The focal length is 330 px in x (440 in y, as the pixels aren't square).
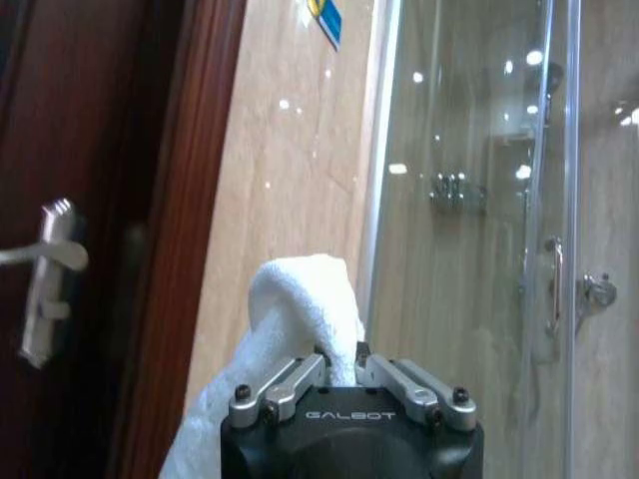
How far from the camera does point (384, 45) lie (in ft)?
3.097

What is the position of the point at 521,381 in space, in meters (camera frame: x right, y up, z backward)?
(0.395, -0.216, -0.656)

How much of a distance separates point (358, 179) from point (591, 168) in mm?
1147

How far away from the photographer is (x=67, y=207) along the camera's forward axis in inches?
15.06

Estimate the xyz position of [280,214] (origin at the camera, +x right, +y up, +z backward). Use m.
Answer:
(-0.083, 0.035, -0.575)

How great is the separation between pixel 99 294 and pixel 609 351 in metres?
1.586

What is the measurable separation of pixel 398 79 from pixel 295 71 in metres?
0.444

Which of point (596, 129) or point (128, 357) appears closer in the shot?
point (128, 357)

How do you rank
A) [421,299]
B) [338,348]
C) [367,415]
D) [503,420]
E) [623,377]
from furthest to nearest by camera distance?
1. [623,377]
2. [421,299]
3. [503,420]
4. [338,348]
5. [367,415]

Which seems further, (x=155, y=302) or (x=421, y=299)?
(x=421, y=299)

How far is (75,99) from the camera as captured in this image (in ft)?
1.283

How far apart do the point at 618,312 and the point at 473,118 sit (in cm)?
93.7

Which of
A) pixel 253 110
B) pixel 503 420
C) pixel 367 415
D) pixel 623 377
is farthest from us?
pixel 623 377

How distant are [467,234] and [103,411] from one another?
2.390ft

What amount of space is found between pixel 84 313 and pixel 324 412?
1.342ft

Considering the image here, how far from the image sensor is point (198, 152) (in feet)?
1.363

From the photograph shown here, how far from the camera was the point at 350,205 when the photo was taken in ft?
2.625

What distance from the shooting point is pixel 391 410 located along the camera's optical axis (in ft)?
0.386

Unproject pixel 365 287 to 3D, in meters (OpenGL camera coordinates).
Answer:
(0.101, -0.092, -0.837)

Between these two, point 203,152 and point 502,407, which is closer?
point 203,152

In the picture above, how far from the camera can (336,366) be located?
15.5 cm

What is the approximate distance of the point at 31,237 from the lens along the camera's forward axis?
360mm

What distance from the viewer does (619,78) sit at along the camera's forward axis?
135.2 centimetres
